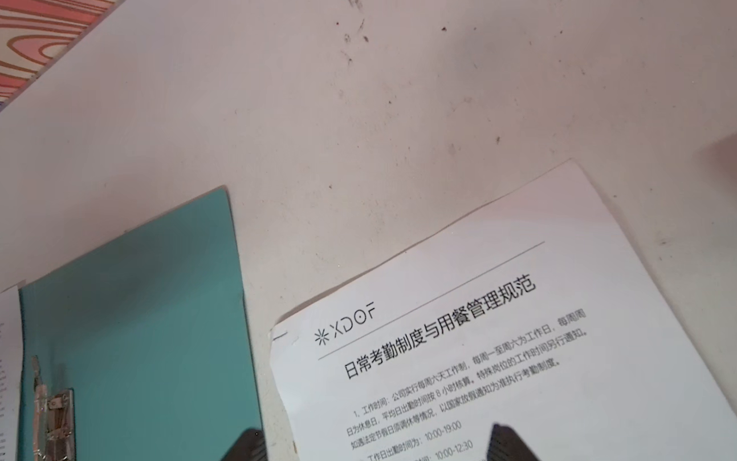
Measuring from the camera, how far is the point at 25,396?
36.6 cm

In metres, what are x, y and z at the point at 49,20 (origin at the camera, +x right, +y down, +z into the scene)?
(-0.349, -0.215, 0.423)

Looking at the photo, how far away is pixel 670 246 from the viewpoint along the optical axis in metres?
0.17

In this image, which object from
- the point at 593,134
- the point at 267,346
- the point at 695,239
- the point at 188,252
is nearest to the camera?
the point at 695,239

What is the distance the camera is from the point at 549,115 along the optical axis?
203 millimetres

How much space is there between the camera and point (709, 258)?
0.17 m

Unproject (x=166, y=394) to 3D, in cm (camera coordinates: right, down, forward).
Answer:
(-15.3, 11.6, 29.1)

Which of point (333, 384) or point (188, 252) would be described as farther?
point (188, 252)

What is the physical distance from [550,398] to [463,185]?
0.11 m

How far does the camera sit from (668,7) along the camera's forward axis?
0.612ft

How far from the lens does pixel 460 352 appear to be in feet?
0.68

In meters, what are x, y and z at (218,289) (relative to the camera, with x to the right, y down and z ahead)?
(-0.110, 0.041, 0.283)

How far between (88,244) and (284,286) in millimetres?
225

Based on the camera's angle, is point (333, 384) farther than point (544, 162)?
Yes

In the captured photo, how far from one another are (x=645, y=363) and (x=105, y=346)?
0.38m

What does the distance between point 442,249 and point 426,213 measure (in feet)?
0.07

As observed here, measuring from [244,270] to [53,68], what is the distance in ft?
1.17

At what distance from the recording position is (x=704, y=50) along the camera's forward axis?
0.18 m

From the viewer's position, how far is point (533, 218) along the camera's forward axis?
0.20 m

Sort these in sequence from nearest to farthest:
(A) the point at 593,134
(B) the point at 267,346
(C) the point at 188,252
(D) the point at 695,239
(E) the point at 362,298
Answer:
(D) the point at 695,239
(A) the point at 593,134
(E) the point at 362,298
(B) the point at 267,346
(C) the point at 188,252

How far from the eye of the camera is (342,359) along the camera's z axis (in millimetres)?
234

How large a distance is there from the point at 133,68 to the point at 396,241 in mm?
312
